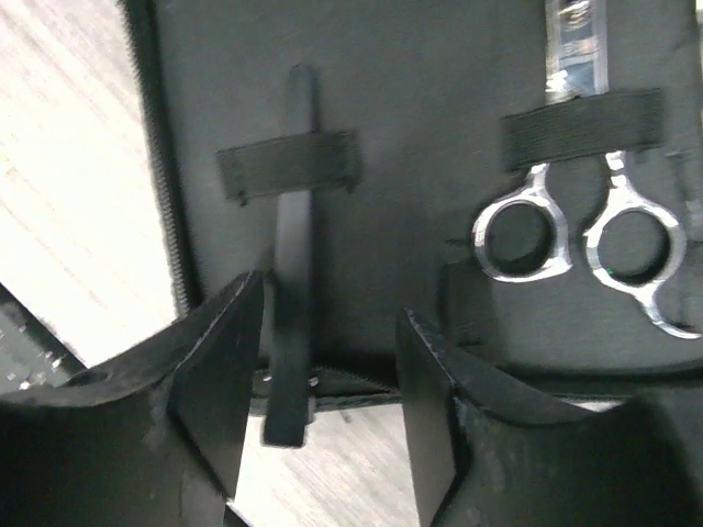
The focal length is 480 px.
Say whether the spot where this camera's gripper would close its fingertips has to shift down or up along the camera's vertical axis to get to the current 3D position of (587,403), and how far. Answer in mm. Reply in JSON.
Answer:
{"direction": "down", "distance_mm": 28}

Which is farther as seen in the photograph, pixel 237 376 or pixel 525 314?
pixel 525 314

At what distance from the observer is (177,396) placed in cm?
7.7

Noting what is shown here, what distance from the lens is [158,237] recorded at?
0.164m

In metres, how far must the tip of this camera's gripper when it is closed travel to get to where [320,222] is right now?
0.031

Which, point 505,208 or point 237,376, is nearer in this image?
point 237,376

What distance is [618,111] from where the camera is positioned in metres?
0.133

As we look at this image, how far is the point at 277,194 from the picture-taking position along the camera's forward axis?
0.149 m

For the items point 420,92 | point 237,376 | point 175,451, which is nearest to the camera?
point 175,451

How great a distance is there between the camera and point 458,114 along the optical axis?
0.142 metres

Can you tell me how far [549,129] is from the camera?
137mm

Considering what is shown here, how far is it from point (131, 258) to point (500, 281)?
126mm

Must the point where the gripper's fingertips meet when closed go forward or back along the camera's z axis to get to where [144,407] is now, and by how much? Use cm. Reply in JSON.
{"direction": "back", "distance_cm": 8.5}

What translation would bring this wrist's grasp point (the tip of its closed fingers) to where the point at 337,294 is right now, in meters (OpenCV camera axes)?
(0.004, -0.007, 0.008)

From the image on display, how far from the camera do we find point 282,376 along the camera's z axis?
152 mm

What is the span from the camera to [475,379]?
0.090 metres

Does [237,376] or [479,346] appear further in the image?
[479,346]

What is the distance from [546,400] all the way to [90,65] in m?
0.163

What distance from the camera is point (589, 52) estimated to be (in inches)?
5.20

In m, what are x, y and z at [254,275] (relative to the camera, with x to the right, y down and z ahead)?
(-0.032, 0.004, 0.153)

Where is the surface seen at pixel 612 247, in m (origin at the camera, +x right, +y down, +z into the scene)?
(0.078, -0.005, 0.145)

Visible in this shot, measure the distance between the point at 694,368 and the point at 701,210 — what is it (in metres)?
0.049

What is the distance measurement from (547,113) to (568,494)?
0.114 m

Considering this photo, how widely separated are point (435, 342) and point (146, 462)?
6.9 centimetres

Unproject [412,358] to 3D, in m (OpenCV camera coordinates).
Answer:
(0.015, 0.024, 0.121)

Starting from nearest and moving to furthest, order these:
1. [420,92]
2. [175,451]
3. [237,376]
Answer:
[175,451]
[237,376]
[420,92]

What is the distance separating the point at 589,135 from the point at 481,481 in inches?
4.21
